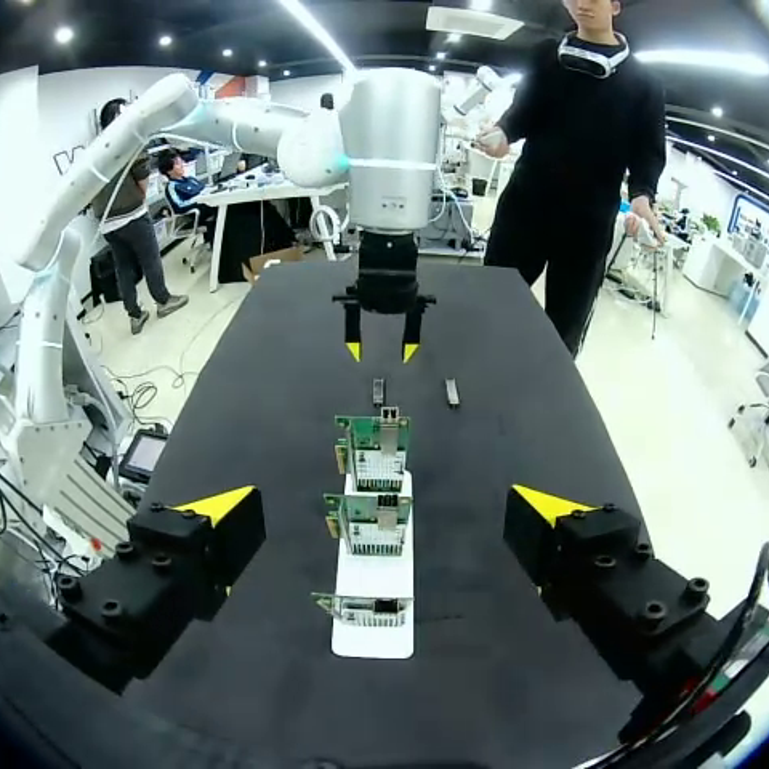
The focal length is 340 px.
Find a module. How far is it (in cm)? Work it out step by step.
Pixel: (374, 444)
Edge pixels: (335, 449), (407, 449)
Size in the image = 407 - 335 = 72 px
True size ≈ 6.8 cm
Depth = focal length · true size / size in the image = 340 · 6.8 / 72 = 32.1 cm
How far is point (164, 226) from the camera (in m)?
2.74
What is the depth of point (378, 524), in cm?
25.1
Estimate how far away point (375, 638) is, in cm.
25.6
